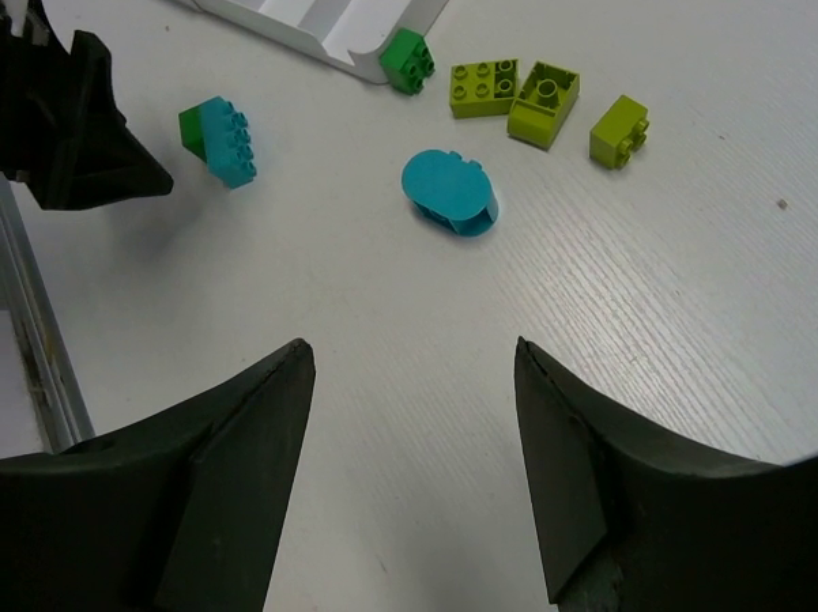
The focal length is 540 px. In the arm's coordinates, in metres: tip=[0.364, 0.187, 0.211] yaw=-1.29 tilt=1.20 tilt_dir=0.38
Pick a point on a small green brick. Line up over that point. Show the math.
Small green brick: pixel (482, 87)
Spot straight below the gripper: (501, 411)
Error right in the image ≈ -0.005 m
Error up in the image ≈ 0.218 m
Image right, in the arm's axes = (cos(yaw), sin(yaw)) = (cos(-1.29), sin(-1.29)) = (0.277, -0.961)
Image up, in the arm's axes = (-sin(yaw), cos(yaw)) = (0.961, 0.277)
Move = error right × image right + error up × image up = -0.005 × (0.277, -0.961) + 0.218 × (0.961, 0.277) = (0.208, 0.065) m
Target = tip + move = (0.364, 0.187) + (0.208, 0.065) = (0.572, 0.252) m
Length of the move = √(0.208² + 0.065²) = 0.218 m
Lined up to begin with (within 0.02 m)? 0.218 ≥ 0.02, so no
